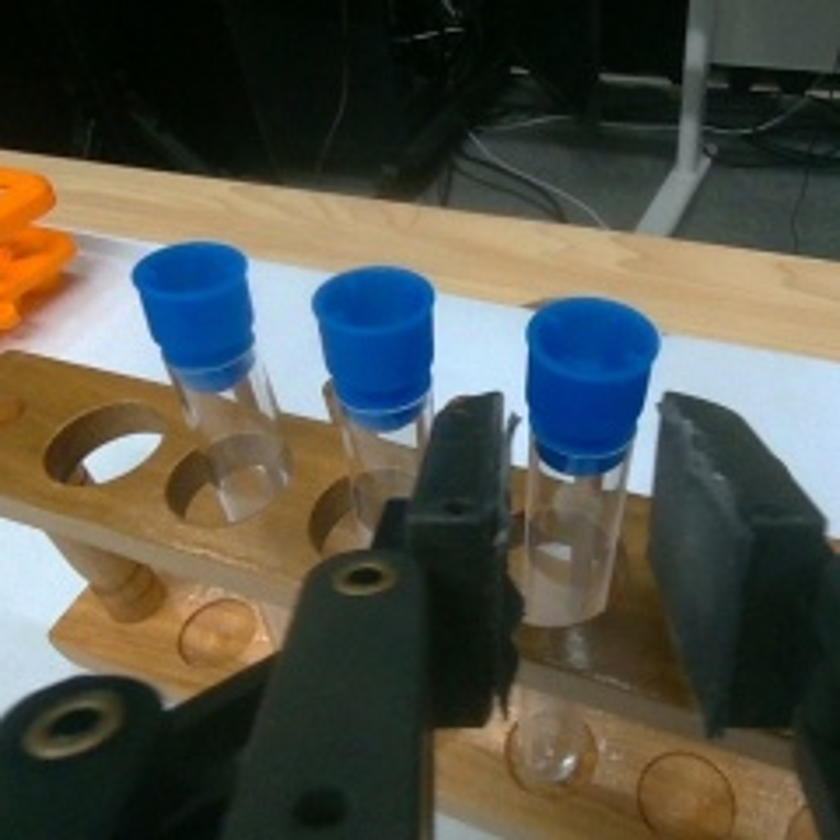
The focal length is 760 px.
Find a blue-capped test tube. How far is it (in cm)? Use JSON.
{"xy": [376, 302], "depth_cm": 10.5}
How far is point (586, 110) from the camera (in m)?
1.575
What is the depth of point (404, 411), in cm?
10.8
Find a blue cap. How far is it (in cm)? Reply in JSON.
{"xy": [593, 341], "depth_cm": 8.1}
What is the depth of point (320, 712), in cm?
5.3
